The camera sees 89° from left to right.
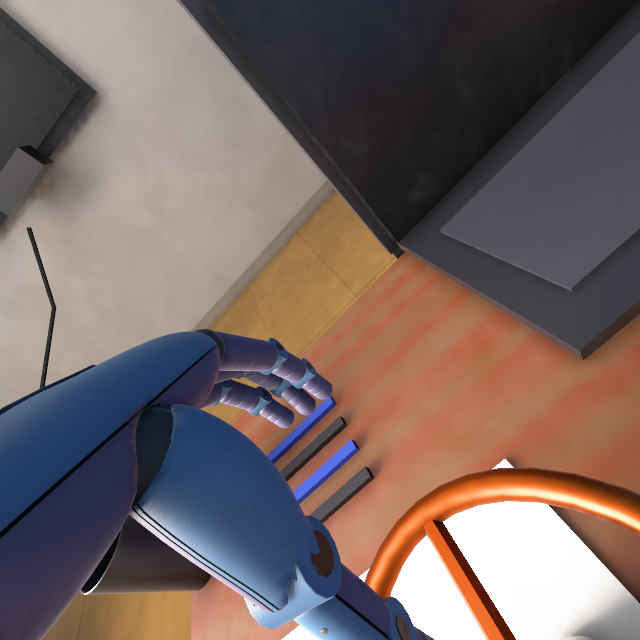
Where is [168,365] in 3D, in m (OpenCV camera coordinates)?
(-0.045, 0.014, 0.095)

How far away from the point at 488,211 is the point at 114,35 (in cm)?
241.6

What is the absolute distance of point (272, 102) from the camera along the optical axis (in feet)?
1.14

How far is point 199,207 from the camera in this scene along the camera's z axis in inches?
92.54

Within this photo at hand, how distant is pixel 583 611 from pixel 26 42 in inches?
107.06

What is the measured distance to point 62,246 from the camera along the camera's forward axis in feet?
7.21

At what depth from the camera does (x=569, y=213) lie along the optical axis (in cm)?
31.0

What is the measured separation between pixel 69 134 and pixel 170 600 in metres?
2.56

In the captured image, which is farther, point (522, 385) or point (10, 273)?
point (10, 273)

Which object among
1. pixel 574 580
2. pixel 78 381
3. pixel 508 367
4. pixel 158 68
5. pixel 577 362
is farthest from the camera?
pixel 158 68

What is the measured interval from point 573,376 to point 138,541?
45.5 centimetres

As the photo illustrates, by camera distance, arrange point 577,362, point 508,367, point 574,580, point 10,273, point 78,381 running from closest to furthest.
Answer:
point 78,381
point 574,580
point 577,362
point 508,367
point 10,273

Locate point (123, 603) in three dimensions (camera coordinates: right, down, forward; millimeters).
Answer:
(-1020, 1471, 1670)

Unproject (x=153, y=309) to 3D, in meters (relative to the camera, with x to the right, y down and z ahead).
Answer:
(-1.354, -0.085, 2.617)

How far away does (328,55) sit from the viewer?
327 millimetres

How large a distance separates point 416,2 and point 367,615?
0.48 m

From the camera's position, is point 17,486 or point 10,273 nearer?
point 17,486

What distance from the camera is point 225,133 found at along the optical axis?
2.17 meters

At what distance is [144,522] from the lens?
0.245 ft

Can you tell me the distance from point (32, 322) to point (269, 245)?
1.84 metres

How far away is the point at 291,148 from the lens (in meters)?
2.35

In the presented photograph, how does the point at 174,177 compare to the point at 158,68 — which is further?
the point at 174,177

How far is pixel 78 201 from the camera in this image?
82.71 inches
